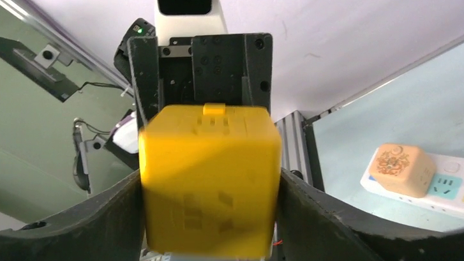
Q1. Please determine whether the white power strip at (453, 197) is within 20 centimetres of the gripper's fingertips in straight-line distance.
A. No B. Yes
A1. A.

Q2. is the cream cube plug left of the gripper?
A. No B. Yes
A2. A.

